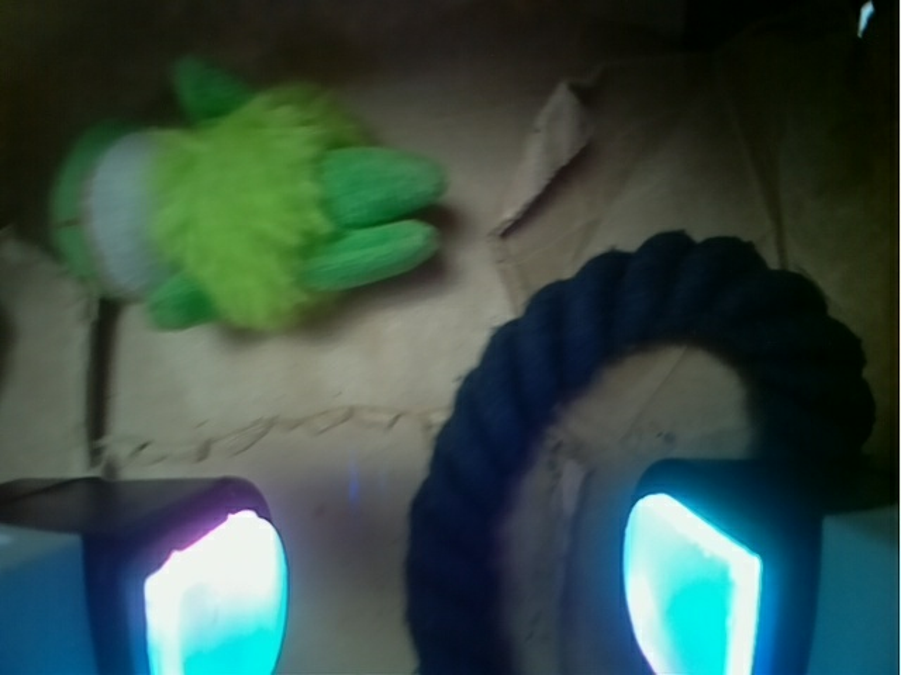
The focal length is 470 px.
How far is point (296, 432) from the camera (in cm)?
10.6
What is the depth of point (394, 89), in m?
0.103
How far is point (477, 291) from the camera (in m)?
0.105
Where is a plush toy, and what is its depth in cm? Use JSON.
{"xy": [235, 218], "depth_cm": 8.1}
